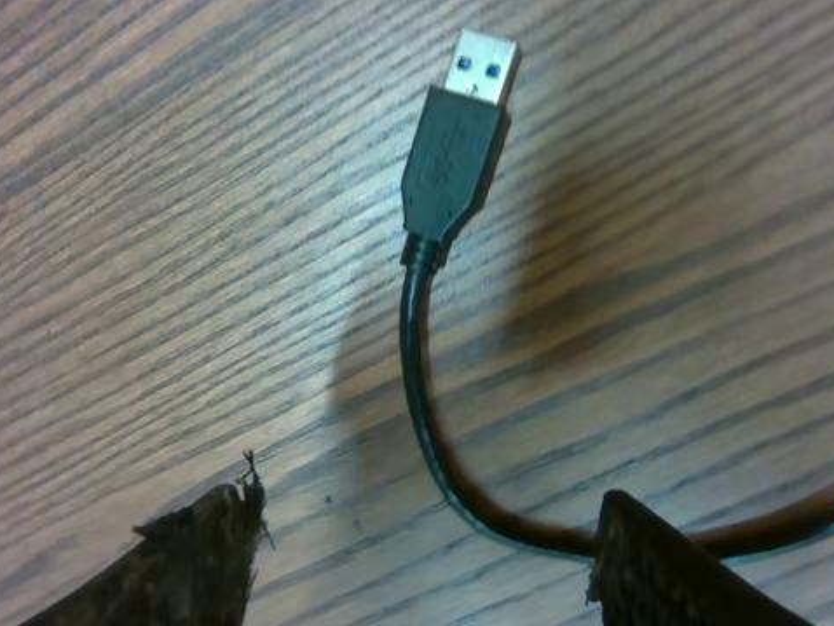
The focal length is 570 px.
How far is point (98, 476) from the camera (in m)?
0.15
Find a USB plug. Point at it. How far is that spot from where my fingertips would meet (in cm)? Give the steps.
Where the fingertips would meet: pixel (429, 516), depth ≈ 9.5 cm
USB plug: pixel (464, 119), depth ≈ 11.1 cm
Forward = object depth - fingertip depth = 11.1 - 9.5 = 1.6 cm
Right of the fingertips ≈ 0.7 cm
Down from the fingertips ≈ -7.2 cm
Total distance = √(forward² + right² + down²) = √(1.6² + 0.7² + (-7.2)²) = 7.4 cm
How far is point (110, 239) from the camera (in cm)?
13.2
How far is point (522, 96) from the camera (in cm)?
11.3
